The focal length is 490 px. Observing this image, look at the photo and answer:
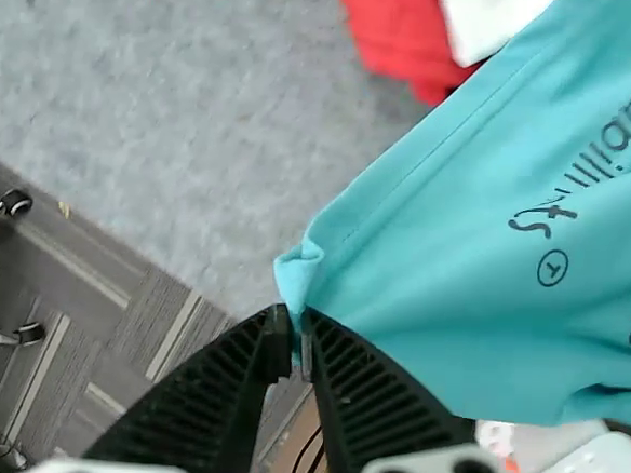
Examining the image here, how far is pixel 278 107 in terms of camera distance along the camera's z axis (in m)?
0.26

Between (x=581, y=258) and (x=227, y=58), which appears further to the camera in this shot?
(x=227, y=58)

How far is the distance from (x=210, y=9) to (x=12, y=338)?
1724 mm

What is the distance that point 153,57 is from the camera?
0.912 feet

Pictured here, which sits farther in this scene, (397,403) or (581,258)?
(581,258)

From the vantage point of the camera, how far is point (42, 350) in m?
1.62

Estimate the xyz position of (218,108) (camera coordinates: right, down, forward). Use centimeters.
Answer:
(-5.4, -7.1, 27.3)

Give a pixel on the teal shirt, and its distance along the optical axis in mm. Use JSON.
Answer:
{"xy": [497, 233], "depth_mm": 187}

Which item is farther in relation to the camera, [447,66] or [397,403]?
[447,66]

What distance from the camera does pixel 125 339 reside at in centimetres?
149.8

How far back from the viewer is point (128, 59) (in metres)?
0.28

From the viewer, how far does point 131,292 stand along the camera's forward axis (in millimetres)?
1449

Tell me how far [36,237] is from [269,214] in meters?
1.49

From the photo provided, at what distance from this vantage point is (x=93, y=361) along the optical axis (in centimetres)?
156.2

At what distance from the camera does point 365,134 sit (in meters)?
0.25

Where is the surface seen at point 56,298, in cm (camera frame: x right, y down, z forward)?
(-81.5, 19.6, 154.8)

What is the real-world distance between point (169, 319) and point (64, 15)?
1.23 meters

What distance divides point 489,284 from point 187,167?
0.600 ft
